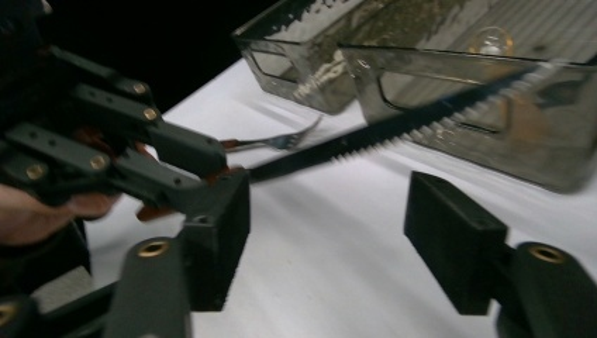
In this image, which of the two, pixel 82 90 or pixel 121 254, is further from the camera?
pixel 121 254

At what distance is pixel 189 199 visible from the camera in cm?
12.8

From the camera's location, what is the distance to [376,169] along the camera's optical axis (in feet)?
0.735

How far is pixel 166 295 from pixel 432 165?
0.192 meters

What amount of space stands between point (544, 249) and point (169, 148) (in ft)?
0.478

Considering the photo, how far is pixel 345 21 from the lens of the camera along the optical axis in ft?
0.833

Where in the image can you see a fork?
(272, 141)

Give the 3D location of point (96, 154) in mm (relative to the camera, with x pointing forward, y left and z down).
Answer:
(129, 85, -7)

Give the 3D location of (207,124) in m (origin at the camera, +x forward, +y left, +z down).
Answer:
(0.398, 0.117, -0.059)

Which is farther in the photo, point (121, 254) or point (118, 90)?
point (121, 254)

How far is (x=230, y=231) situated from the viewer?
0.078 metres

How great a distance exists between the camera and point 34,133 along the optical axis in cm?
13.2

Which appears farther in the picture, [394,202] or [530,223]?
[394,202]

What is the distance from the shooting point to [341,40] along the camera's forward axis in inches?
10.15

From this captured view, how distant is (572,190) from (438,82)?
8.7cm

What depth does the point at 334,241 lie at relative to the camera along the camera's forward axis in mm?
197

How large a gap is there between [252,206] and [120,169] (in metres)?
0.134

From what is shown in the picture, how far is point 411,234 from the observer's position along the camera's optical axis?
0.318 feet
